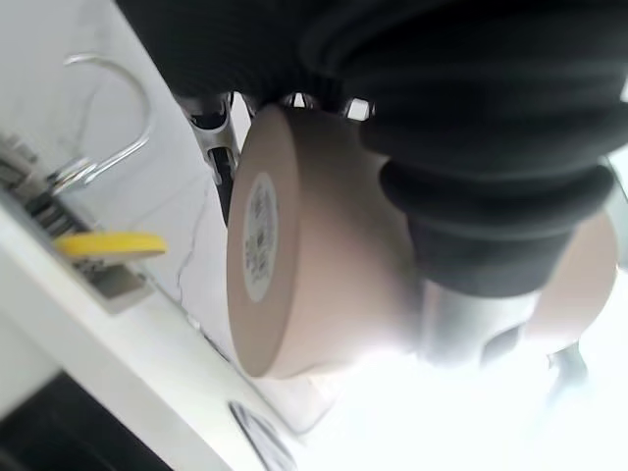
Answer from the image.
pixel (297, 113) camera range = 8.4 centimetres
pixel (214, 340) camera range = 85.9 centimetres
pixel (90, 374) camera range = 28.5 centimetres
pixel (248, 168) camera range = 10.4 centimetres
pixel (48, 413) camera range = 30.2 centimetres
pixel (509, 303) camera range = 6.8 centimetres
